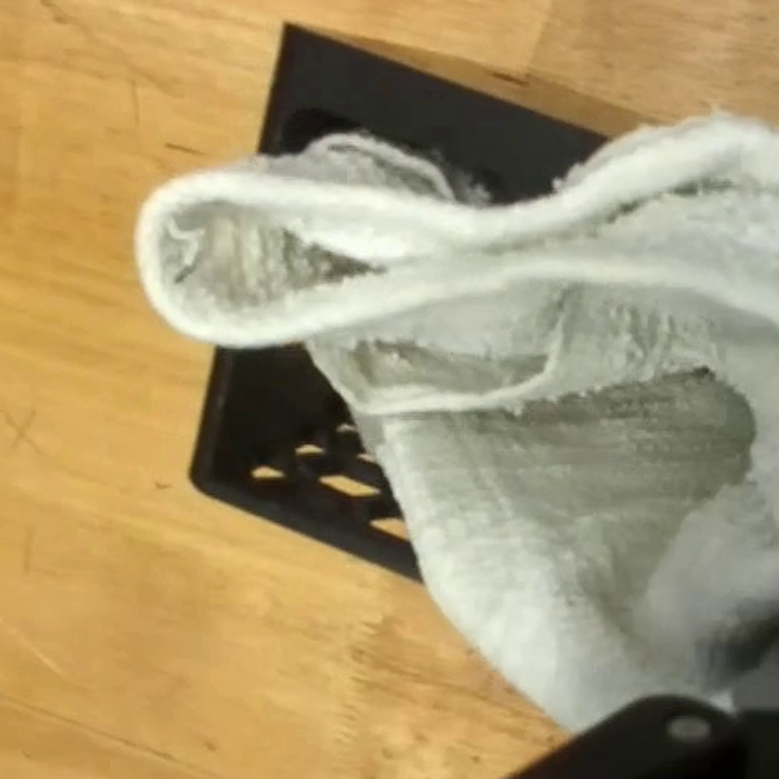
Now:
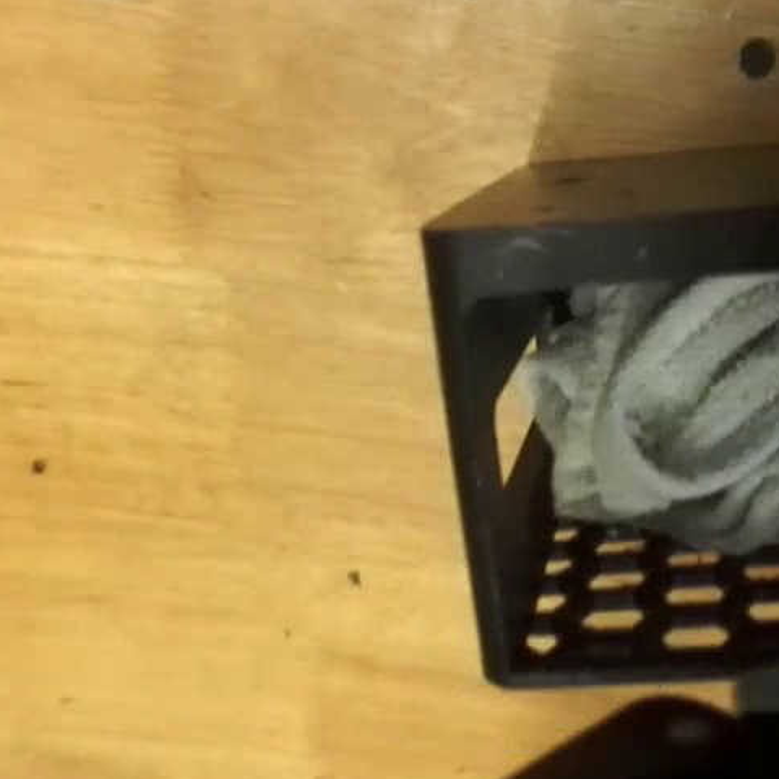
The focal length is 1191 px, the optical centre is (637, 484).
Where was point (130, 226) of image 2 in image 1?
[319, 3]
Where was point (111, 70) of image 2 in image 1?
out of view
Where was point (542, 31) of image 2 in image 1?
out of view
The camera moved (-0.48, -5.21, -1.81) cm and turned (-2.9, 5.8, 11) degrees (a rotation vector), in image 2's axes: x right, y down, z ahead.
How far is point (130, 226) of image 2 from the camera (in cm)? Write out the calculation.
Same point in image 1: (319, 3)
Lens distortion: small
Without the rotation = (319, 3) rotated by (2.9, -5.8, -11) degrees = (80, -2)
Parallax in y = -2 - 226 = -228 px
Pixels from centre = -2 - 484 = -486 px
Depth = (focal length * move down - pixels from centre * move ahead) / parallax = (1191 * (-5.21) - (-486) * (-1.81)) / (-228) = (-6205.11 - 879.66) / (-228) = -7084.77 / (-228) = 31.1 cm
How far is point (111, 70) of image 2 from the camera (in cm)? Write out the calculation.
Same point in image 1: out of view, so can't triangulate
Estimated depth: about 29.8 cm
